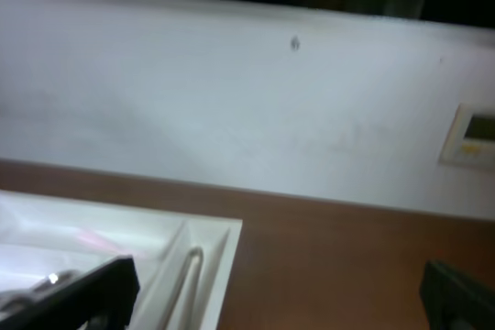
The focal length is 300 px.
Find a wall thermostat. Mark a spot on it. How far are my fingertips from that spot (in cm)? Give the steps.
Where the fingertips would meet: at (275, 273), depth ~ 9.5 cm
Wall thermostat: at (485, 128), depth ~ 59.8 cm
Ahead = object depth - fingertip depth = 59.8 - 9.5 = 50.3 cm
Right of the fingertips ~ 42.5 cm
Down from the fingertips ~ -10.6 cm
Distance = sqrt(ahead**2 + right**2 + down**2) = sqrt(50.3**2 + 42.5**2 + (-10.6)**2) = 66.7 cm
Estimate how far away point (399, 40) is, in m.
0.54
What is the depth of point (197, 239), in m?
0.51
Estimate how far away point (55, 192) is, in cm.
61.2
